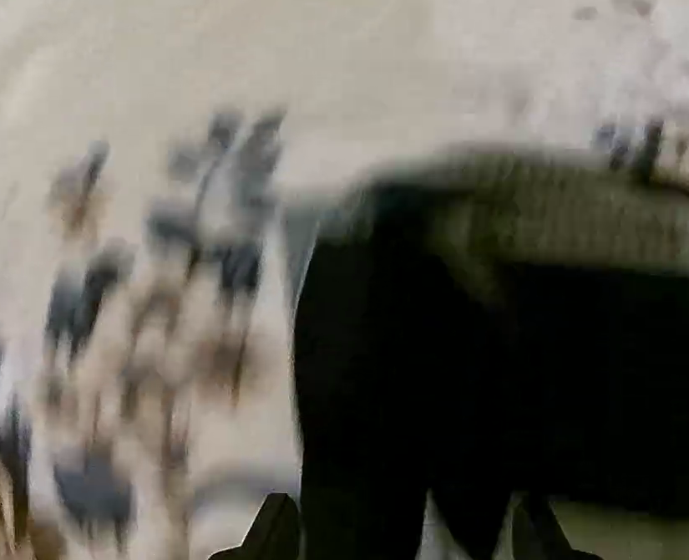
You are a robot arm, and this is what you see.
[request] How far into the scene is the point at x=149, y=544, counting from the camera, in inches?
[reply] 6.9 inches
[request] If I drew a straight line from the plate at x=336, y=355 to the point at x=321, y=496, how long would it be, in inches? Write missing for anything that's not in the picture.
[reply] missing
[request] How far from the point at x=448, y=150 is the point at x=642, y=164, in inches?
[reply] 3.0 inches
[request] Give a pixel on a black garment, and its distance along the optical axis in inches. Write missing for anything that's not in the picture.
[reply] x=618, y=392, 5.9 inches
